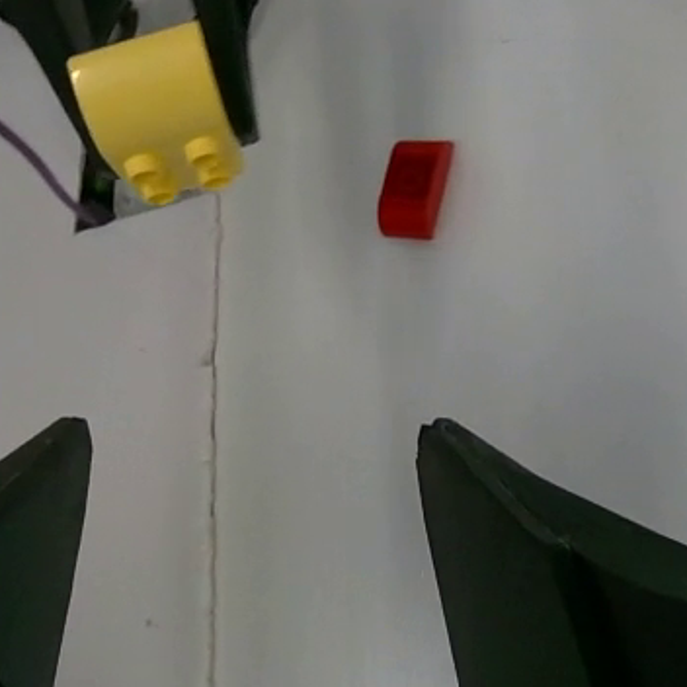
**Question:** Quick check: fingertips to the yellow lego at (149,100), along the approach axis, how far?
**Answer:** about 7.6 centimetres

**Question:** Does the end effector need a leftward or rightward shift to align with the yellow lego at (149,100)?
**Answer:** left

